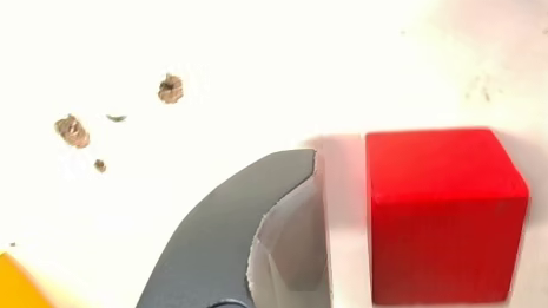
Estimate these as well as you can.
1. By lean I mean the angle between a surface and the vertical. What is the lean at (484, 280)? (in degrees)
87
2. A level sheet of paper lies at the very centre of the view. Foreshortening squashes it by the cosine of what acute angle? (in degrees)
29
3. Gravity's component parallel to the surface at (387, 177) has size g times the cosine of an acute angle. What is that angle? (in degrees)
2
